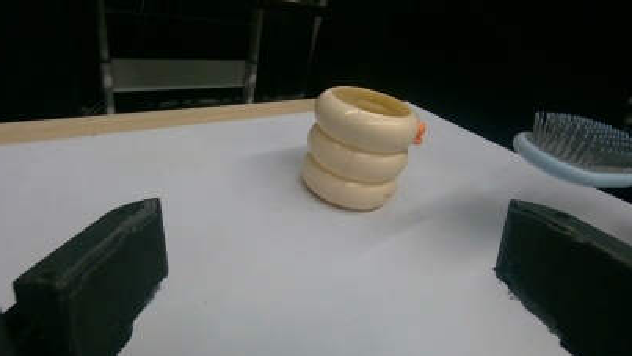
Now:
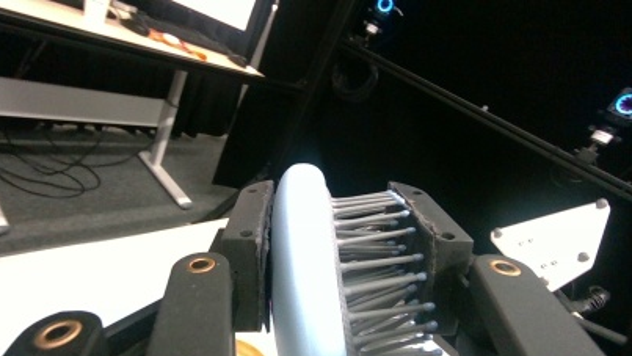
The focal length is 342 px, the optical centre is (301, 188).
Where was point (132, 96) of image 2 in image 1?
[218, 59]
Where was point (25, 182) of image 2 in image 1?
hidden
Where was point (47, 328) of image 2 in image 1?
on the gripper
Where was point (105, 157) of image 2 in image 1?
hidden
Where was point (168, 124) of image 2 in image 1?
[252, 82]
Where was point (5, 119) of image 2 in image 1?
[127, 100]
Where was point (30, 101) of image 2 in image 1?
[143, 76]
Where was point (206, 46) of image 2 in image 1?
out of view
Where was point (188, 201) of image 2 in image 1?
hidden
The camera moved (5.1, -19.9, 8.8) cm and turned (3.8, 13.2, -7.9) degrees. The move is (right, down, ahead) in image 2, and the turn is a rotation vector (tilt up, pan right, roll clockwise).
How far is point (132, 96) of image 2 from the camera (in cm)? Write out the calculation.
Same point in image 1: (218, 59)
Lens distortion: small
With the camera's turn undone = (218, 59) rotated by (-3.8, -13.2, 7.9) degrees = (150, 59)
Parallax in y = 59 - 96 = -37 px
Pixels from centre = 59 - 188 = -129 px
Depth = (focal length * move down - pixels from centre * move ahead) / parallax = (342 * (-19.9) - (-129) * 8.8) / (-37) = (-6805.8 - (-1135.2)) / (-37) = -5670.6 / (-37) = 153.3 cm
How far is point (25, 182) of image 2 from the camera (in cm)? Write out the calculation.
Same point in image 1: hidden, so can't triangulate
Estimated depth ≈ 135.9 cm
